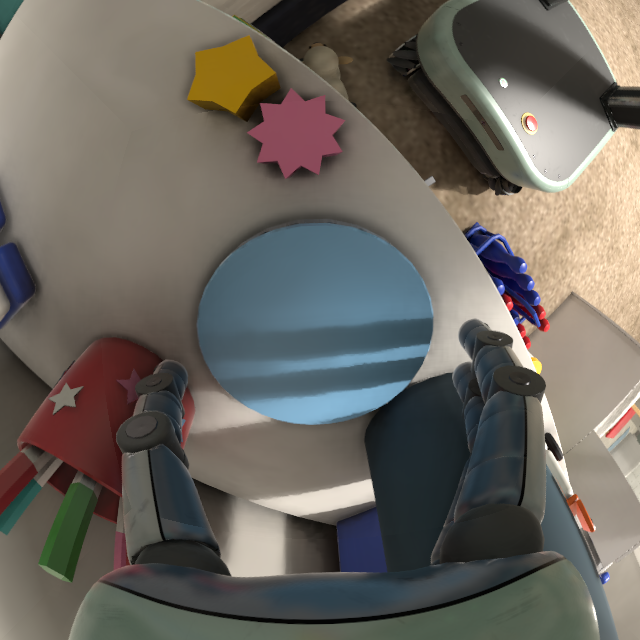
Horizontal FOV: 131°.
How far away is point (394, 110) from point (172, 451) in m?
0.78

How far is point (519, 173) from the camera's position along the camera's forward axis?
423 mm

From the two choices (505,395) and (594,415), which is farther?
(594,415)

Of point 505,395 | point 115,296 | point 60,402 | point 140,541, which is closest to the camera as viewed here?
point 140,541

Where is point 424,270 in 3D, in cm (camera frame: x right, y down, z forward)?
(5.1, -2.4, 12.8)

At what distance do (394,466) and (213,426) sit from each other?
0.411 feet

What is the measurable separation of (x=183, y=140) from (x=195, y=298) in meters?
0.08

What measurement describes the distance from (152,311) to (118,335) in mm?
35

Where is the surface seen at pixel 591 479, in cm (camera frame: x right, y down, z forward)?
(80.0, 47.0, 43.9)

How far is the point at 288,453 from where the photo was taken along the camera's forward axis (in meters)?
0.20

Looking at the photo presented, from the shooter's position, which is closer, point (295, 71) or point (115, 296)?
point (295, 71)

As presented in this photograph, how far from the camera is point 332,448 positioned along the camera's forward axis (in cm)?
19.7

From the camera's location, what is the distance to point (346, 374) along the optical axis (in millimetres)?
143

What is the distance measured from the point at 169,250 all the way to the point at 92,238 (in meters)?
0.05

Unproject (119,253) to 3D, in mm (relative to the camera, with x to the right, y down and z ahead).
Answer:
(-102, -34, 114)

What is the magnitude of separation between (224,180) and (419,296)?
0.10 meters

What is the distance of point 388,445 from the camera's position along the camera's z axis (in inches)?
5.90

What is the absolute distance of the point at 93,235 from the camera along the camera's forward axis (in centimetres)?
10.7

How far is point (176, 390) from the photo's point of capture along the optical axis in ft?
0.35

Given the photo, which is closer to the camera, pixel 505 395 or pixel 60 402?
pixel 505 395

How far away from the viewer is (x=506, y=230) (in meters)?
0.71

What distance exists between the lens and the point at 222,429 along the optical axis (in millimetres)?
181

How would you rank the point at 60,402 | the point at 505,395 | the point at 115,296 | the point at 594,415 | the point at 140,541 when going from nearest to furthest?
the point at 140,541 < the point at 505,395 < the point at 60,402 < the point at 115,296 < the point at 594,415
